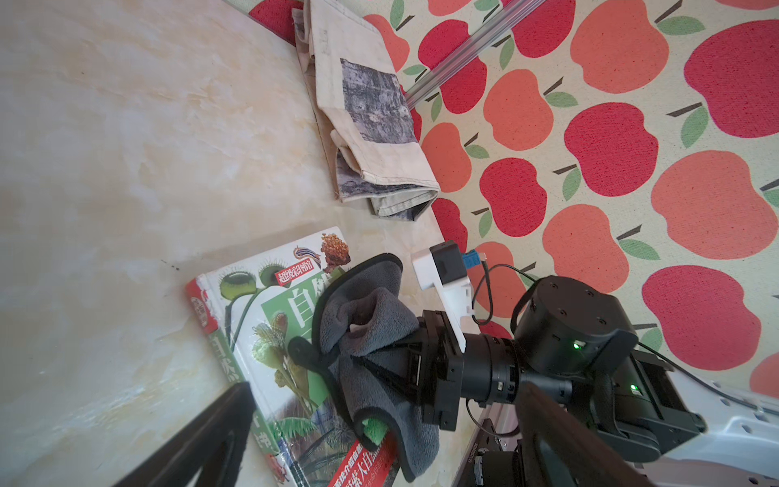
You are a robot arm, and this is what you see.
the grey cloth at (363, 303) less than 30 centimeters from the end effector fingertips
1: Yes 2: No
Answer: 1
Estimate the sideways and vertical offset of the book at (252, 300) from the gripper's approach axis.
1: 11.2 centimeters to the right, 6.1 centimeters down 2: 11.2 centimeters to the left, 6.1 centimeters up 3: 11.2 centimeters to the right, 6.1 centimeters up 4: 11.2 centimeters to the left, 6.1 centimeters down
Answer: 4
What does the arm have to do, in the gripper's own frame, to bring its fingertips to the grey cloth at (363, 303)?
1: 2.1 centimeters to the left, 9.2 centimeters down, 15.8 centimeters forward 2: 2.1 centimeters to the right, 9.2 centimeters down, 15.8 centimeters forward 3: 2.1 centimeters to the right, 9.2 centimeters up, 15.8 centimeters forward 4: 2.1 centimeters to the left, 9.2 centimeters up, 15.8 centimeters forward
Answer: 1
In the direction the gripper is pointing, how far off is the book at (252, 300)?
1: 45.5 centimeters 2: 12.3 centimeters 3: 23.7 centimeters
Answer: 2
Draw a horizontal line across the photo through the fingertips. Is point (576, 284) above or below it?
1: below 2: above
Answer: 2
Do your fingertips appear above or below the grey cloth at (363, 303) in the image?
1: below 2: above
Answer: 1
